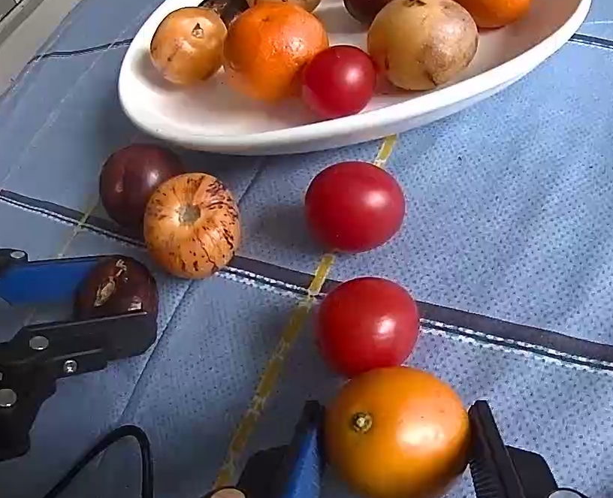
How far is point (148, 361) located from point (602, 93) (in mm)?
224

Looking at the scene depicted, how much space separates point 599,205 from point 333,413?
118 mm

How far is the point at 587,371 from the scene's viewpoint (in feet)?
0.38

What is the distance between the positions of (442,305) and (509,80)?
0.278 ft

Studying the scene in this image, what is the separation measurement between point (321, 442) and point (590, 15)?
0.25 metres

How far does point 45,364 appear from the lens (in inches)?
5.05

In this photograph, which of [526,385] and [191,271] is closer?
[526,385]

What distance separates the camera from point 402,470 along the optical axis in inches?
3.55

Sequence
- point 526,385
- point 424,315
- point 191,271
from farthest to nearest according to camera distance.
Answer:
point 191,271, point 424,315, point 526,385

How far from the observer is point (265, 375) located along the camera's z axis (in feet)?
0.51

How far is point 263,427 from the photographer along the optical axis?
0.475ft

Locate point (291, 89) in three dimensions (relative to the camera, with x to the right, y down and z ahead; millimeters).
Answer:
(-8, -68, 189)

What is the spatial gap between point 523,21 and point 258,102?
134 mm

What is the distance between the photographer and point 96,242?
0.751 feet

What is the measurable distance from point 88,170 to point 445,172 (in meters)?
0.22

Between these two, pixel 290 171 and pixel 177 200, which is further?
pixel 290 171

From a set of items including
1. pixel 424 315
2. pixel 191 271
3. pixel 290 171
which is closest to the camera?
pixel 424 315

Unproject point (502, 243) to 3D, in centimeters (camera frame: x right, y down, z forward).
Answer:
(6.6, -0.3, 14.7)

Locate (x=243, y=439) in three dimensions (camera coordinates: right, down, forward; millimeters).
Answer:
(-23, 62, 145)

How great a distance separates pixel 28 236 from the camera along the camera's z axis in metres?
0.26

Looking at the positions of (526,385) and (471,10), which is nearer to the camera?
(526,385)

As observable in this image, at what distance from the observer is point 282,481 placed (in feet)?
0.27

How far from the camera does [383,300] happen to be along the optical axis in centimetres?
12.5
